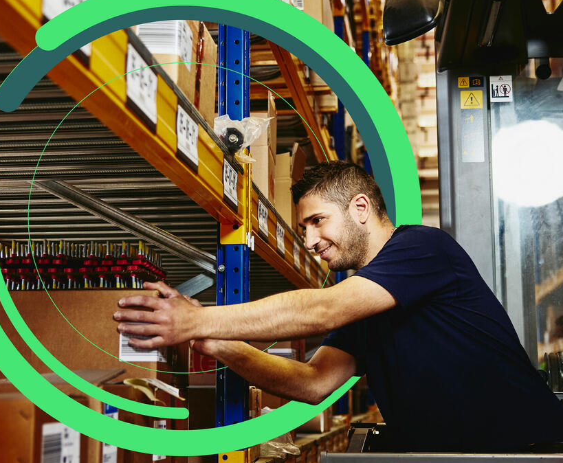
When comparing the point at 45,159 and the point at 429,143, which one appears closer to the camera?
the point at 45,159

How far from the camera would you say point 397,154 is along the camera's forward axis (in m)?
2.09

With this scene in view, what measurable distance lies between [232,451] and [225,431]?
41cm

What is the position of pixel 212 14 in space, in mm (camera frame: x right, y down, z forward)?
(-178, -562, 1947)

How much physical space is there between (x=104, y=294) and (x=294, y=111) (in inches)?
123

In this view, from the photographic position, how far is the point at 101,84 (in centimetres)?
133

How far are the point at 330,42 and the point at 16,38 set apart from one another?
994mm

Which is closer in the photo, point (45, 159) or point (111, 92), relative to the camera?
point (111, 92)

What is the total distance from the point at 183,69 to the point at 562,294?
2019 mm

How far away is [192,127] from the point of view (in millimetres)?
1954

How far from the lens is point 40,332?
206 cm

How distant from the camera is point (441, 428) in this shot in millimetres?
2388

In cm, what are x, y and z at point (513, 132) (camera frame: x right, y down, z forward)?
(100, -42, 326)

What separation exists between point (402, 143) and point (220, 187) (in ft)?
1.86

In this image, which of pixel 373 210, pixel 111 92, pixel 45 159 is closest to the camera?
pixel 111 92

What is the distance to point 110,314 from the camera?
6.69 feet

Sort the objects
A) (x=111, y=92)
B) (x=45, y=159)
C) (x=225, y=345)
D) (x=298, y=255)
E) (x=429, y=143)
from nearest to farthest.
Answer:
(x=111, y=92)
(x=45, y=159)
(x=225, y=345)
(x=298, y=255)
(x=429, y=143)

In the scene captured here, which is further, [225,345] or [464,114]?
[464,114]

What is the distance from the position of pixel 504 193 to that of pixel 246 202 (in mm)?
1186

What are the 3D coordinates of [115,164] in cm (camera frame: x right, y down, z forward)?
(-44, -18, 201)

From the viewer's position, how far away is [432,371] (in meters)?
2.40

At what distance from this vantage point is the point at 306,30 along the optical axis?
191 centimetres

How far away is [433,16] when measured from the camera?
2.73 m
